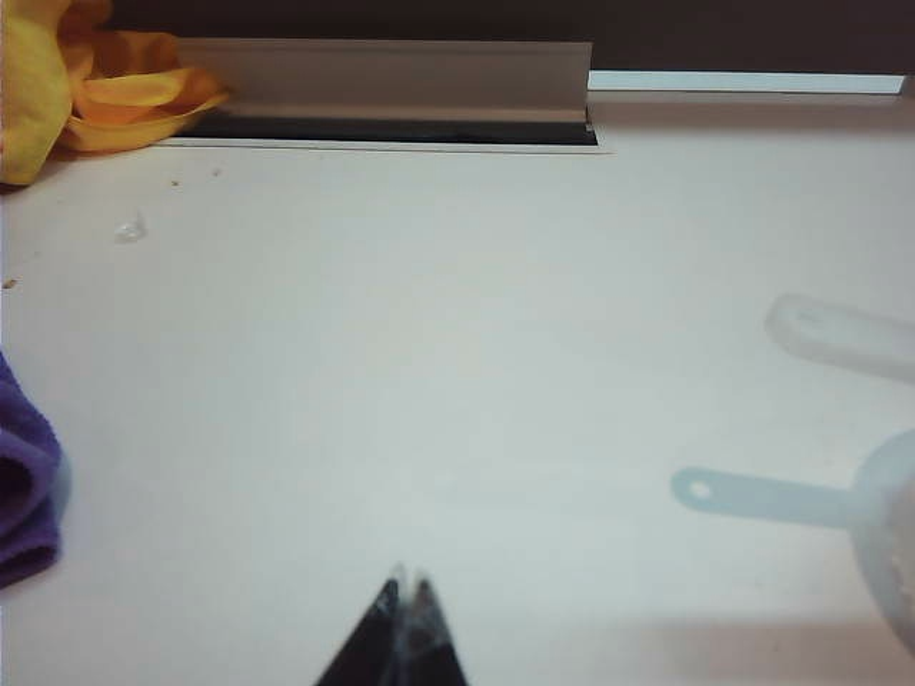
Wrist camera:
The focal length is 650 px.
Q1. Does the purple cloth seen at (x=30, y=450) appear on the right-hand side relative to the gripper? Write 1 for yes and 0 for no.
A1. 0

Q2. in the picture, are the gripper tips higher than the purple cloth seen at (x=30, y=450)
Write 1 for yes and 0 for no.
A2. 0

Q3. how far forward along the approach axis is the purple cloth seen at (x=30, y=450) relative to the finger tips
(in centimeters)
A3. 12.2 cm

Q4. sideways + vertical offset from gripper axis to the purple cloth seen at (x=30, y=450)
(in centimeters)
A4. 15.1 cm left, 6.9 cm down

